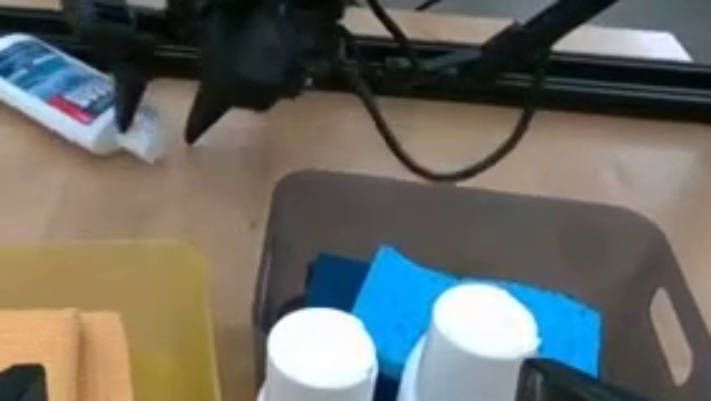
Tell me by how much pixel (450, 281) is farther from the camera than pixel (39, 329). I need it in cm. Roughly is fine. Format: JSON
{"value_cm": 7}
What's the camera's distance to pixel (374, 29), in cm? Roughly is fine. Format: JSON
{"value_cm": 76}
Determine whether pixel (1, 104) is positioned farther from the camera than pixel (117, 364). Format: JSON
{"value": true}
